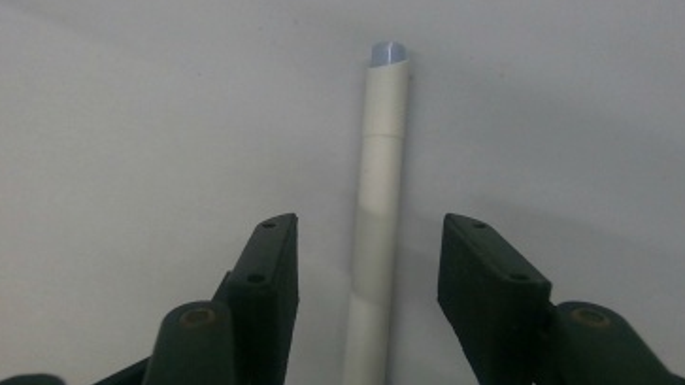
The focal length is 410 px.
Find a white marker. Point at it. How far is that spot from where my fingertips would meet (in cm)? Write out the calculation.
Where the fingertips would meet: at (358, 244), depth ≈ 11.2 cm
White marker: at (374, 250), depth ≈ 12.7 cm
Ahead = object depth - fingertip depth = 12.7 - 11.2 = 1.5 cm
Right of the fingertips ≈ 0.6 cm
Down from the fingertips ≈ 0.3 cm
Total distance = √(ahead² + right² + down²) = √(1.5² + 0.6² + 0.3²) = 1.6 cm
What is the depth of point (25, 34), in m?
0.140
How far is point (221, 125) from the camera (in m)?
0.134
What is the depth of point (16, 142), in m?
0.140
